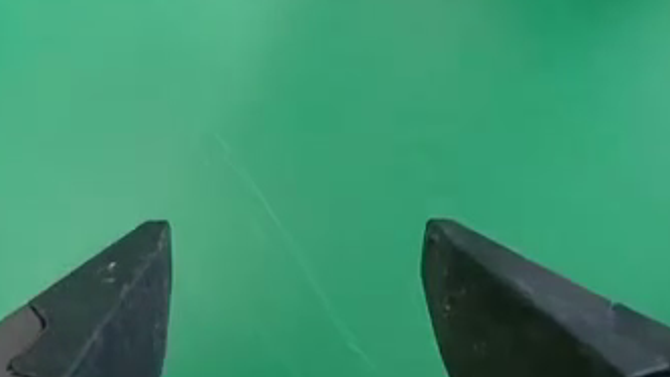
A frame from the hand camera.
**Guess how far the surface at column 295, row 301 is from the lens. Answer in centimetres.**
25.2 centimetres

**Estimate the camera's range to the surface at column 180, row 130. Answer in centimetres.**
25.9 centimetres

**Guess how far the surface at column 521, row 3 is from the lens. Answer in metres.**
0.320 metres

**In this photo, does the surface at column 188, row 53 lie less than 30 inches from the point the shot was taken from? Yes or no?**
yes

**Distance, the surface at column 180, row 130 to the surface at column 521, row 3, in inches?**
6.9 inches

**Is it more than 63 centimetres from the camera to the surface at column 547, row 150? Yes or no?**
no

